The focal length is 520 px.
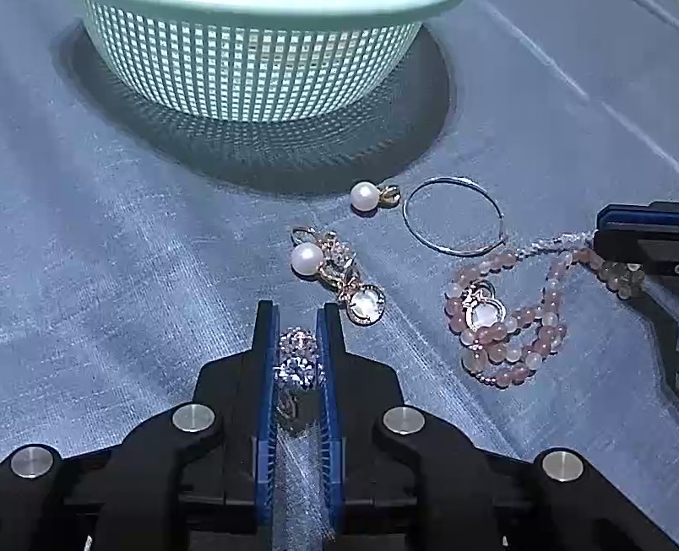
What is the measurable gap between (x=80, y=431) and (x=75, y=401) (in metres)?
0.010

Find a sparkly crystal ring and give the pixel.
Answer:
(297, 364)

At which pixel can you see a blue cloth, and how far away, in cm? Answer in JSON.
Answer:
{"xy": [0, 274], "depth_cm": 16.2}

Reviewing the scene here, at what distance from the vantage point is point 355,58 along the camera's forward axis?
0.188 m

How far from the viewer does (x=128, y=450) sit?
0.073m

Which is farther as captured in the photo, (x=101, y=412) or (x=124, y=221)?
(x=124, y=221)

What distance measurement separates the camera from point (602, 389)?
183mm

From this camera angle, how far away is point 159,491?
2.60 inches

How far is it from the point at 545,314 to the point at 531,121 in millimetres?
123

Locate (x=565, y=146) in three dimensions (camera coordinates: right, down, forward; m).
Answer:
(0.124, -0.066, 0.258)

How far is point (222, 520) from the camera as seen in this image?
0.238ft

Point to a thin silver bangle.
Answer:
(453, 215)

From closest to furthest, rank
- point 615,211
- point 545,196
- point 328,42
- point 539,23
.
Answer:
point 328,42, point 615,211, point 545,196, point 539,23

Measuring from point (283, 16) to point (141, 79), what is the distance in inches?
3.29

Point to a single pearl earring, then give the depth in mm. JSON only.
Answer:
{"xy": [372, 196], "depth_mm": 206}

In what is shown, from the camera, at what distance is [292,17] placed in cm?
14.6

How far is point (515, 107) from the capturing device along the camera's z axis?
0.885 feet

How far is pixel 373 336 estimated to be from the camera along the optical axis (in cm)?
17.9

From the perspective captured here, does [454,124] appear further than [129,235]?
Yes

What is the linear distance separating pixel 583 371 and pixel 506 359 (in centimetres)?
3.5

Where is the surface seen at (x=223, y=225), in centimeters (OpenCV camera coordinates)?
(-4.3, -1.8, 19.1)
